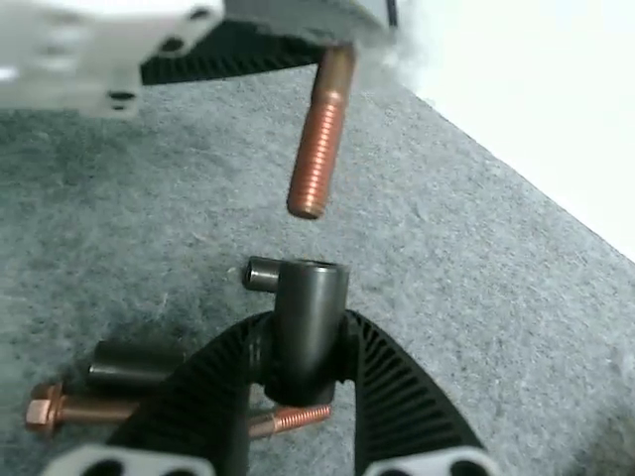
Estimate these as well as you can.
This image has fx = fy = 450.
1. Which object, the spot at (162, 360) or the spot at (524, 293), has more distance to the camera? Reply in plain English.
Measured from the camera, the farther of the spot at (162, 360) and the spot at (524, 293) is the spot at (524, 293).
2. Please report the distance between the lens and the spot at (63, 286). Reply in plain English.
Relative to the camera, the spot at (63, 286) sits at a depth of 19.0 centimeters.
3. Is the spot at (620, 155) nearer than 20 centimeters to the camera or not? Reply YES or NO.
NO
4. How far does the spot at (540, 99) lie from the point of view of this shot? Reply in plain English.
The picture puts the spot at (540, 99) at a depth of 39.3 centimeters.
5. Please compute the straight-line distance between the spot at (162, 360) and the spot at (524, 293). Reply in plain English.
distance from the spot at (162, 360) to the spot at (524, 293) is roughly 24.2 centimeters
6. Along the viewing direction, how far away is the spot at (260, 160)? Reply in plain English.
Relative to the camera, the spot at (260, 160) sits at a depth of 29.1 centimeters.
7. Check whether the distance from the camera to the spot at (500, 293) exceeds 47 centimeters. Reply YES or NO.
NO
